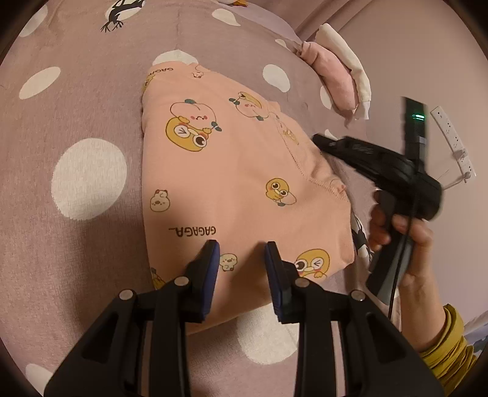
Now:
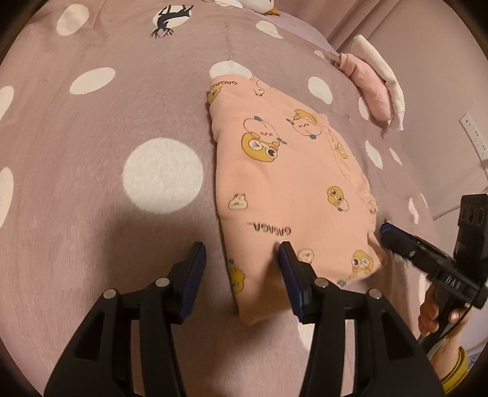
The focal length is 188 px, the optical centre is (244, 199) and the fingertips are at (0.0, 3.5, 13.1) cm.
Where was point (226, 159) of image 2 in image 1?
[148, 151]
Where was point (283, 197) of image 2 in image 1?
[209, 190]
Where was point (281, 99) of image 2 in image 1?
[222, 82]
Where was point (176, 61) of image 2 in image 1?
[121, 54]
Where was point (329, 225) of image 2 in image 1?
[265, 224]
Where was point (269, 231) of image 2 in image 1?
[192, 231]
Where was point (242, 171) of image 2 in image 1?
[164, 163]
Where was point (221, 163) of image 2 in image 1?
[144, 157]
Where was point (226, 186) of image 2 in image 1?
[147, 182]
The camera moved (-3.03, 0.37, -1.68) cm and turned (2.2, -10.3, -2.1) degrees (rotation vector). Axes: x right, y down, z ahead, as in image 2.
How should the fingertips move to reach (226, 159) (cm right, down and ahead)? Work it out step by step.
In image 1: (148, 151)
Lens distortion: too large to triangulate
Estimated depth ≈ 14.0 cm
Right of the camera = (x − centre x) × depth / focal length = (226 − 244) × 14.0 / 188 = -1.3 cm
Down from the camera = (y − centre y) × depth / focal length = (159 − 199) × 14.0 / 188 = -3.0 cm
From the fingertips = (right, down, depth) − fingertips = (-1.3, -3.0, 14.0) − (0.0, 3.5, 13.1) = (-1.3, -6.5, 0.9) cm
Between the fingers? no
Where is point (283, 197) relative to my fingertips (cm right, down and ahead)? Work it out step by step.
In image 1: (209, 190)
Lens distortion: small
Corrected for the turn = (209, 190) rotated by (-2.2, 10.3, 2.1) degrees = (243, 197)
Disparity in x = 243 − 283 = -40 px
Pixels from centre = 243 − 244 = -1 px
Depth = (focal length × move right − pixels from centre × move ahead) / disparity = (188 × (-3.03) − (-1) × (-1.68)) / (-40) = (-569.64 − 1.68) / (-40) = -571.32 / (-40) = 14.3 cm
Right of the camera = (x − centre x) × depth / focal length = (283 − 244) × 14.3 / 188 = 3.0 cm
Down from the camera = (y − centre y) × depth / focal length = (197 − 199) × 14.3 / 188 = -0.2 cm
From the fingertips = (right, down, depth) − fingertips = (3.0, -0.2, 14.3) − (0.0, 3.5, 13.1) = (3.0, -3.7, 1.2) cm
Between the fingers? no
